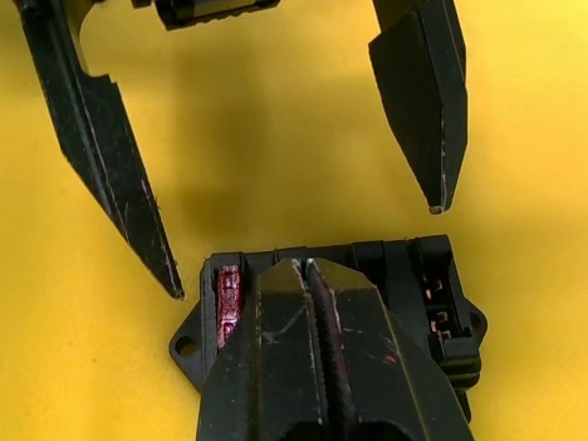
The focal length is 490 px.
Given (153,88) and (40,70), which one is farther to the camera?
(153,88)

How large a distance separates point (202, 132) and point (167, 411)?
3.52 inches

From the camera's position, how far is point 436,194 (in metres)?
0.134

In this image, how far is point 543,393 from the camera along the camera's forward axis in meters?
0.134

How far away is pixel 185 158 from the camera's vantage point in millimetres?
162

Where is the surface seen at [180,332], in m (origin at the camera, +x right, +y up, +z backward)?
(-0.031, -0.030, -0.131)

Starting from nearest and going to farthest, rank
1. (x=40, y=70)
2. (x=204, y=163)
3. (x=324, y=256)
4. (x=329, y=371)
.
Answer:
(x=329, y=371)
(x=40, y=70)
(x=324, y=256)
(x=204, y=163)

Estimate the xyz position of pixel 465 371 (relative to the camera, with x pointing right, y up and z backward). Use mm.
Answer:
(42, -37, -123)

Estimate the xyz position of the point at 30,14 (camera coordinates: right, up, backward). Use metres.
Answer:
(-0.059, 0.046, -0.107)

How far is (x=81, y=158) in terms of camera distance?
0.105 m

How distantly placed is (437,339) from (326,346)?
0.062 metres

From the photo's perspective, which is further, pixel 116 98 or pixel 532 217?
pixel 532 217

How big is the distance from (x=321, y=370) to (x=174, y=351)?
0.250 ft

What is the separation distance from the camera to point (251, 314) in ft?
0.237

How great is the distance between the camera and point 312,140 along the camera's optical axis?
0.543 feet

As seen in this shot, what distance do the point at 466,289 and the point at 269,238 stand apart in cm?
6.0

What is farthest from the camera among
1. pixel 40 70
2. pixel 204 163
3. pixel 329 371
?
pixel 204 163

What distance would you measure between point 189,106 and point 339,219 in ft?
0.213

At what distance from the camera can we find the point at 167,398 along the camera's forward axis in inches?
5.07

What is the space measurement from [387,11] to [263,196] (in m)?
0.065

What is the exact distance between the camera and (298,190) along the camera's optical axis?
15.9 centimetres

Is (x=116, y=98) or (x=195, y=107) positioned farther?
(x=195, y=107)

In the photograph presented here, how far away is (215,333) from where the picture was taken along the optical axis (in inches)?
4.80
